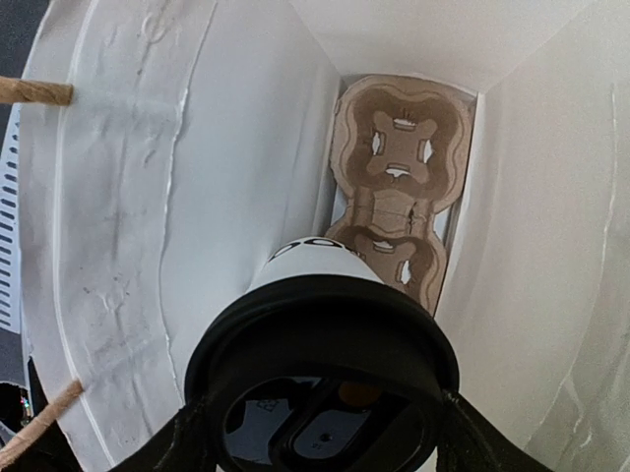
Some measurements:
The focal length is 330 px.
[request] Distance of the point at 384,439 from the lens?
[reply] Roughly 8.3 centimetres.
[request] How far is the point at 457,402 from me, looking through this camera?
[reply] Roughly 7.7 centimetres.
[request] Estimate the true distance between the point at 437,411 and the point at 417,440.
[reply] Roughly 1.3 centimetres.
